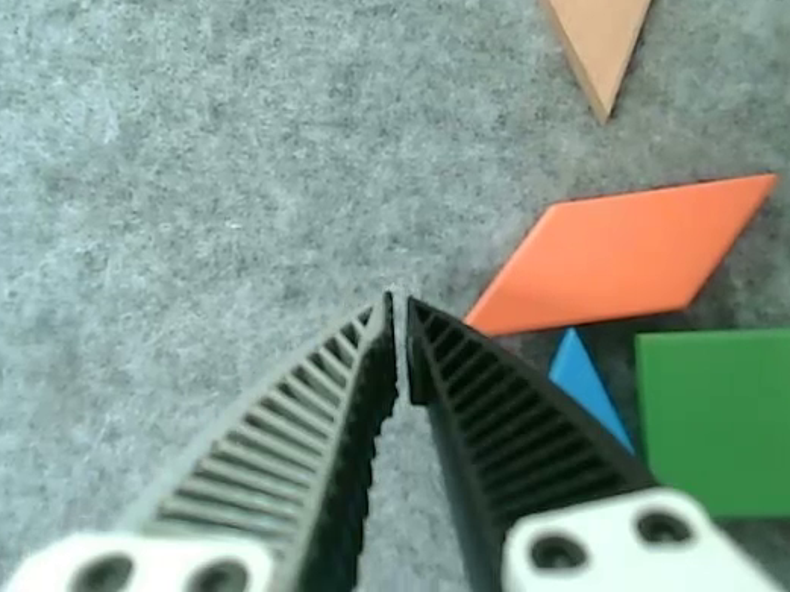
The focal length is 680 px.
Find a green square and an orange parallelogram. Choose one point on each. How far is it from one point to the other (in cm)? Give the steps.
Green square: pixel (736, 416), depth ≈ 13.4 cm
Orange parallelogram: pixel (625, 255), depth ≈ 13.7 cm
Offset in the image plane ≈ 3.8 cm
Depth offset = 13.7 - 13.4 = 0.3 cm
Total distance = √(offset in the image plane² + depth offset²) = √(3.8² + 0.3²) = 3.8 cm
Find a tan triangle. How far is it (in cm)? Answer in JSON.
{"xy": [604, 12], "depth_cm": 15.8}
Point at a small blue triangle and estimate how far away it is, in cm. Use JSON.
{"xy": [584, 384], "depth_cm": 13.4}
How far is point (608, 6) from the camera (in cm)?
15.8
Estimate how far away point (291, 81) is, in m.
0.162
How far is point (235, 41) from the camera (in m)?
0.165
